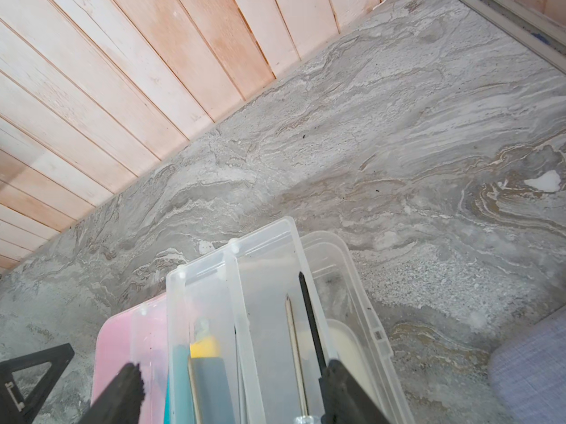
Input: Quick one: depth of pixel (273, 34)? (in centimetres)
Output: Looks like 48.7 cm.
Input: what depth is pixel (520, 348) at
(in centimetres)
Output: Close to 23.6 cm.
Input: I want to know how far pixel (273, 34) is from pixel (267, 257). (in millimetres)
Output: Best guess: 392 mm.
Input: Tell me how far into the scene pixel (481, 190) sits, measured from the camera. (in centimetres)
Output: The camera is 31.8 cm from pixel (481, 190).
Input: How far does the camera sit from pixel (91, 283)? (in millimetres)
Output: I'd say 507 mm.
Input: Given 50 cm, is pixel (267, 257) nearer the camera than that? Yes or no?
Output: Yes.
